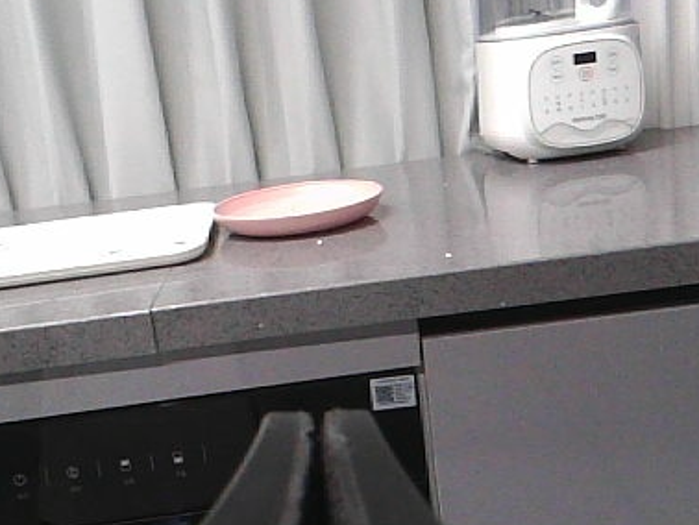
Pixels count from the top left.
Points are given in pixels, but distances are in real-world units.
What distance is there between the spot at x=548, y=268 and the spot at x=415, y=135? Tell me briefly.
Best guess: 0.671m.
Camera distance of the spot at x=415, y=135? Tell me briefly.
That's 1.409m.
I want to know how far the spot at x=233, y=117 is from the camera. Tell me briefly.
I'd estimate 1.379m.
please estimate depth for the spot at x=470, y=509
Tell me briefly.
0.865m.
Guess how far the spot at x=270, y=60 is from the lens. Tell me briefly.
Somewhere near 1.387m.
